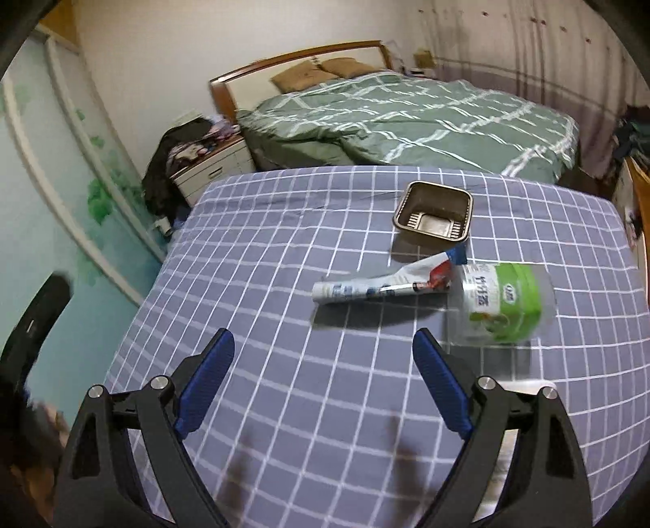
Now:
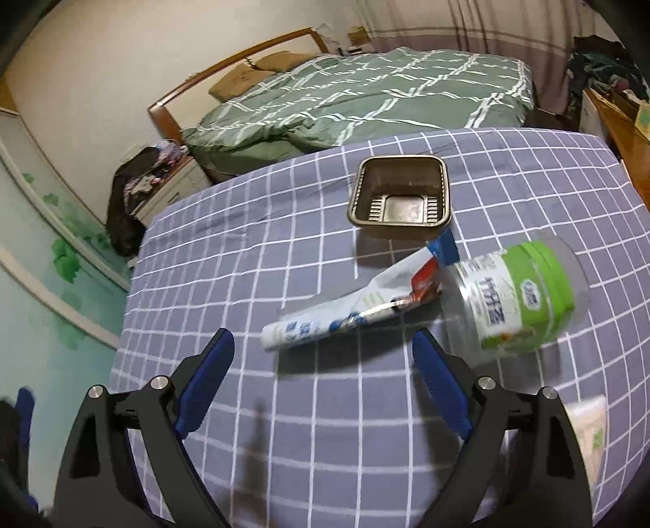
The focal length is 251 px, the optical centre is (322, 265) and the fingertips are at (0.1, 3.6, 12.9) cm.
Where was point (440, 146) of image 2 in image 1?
[473, 184]
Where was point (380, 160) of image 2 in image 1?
[424, 185]
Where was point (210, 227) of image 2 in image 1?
[270, 203]
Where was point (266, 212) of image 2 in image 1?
[323, 203]
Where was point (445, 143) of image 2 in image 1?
[477, 183]
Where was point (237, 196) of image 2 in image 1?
[300, 184]
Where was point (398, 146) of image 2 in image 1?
[440, 177]
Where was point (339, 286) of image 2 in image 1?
[374, 269]
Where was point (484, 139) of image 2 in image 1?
[509, 186]
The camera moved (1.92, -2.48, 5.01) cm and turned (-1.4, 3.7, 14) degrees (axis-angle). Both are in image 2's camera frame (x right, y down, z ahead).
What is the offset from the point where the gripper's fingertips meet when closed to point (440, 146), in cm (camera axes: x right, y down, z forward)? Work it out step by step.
Same point in image 1: (473, 184)
Lens distortion: too large to triangulate
Depth ≈ 18.9 cm
Right of the camera ≈ 10.7 cm
Down from the camera ≈ -10.8 cm
Offset = (right, down, depth) − fingertips = (10.7, -10.8, 18.9) − (0.1, 3.6, 12.9) = (10.6, -14.4, 6.0) cm
Between the fingers? no
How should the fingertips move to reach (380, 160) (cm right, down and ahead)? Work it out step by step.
Same point in image 1: (424, 185)
Lens distortion: small
With the camera's turn undone = (424, 185) rotated by (1.4, -3.7, -14) degrees = (384, 160)
Parallax in x = 384 − 380 = 4 px, too small to triangulate
Depth ≈ 18.5 cm
Right of the camera ≈ 4.6 cm
Down from the camera ≈ -8.5 cm
Offset = (right, down, depth) − fingertips = (4.6, -8.5, 18.5) − (0.1, 3.6, 12.9) = (4.5, -12.1, 5.6) cm
Between the fingers? no
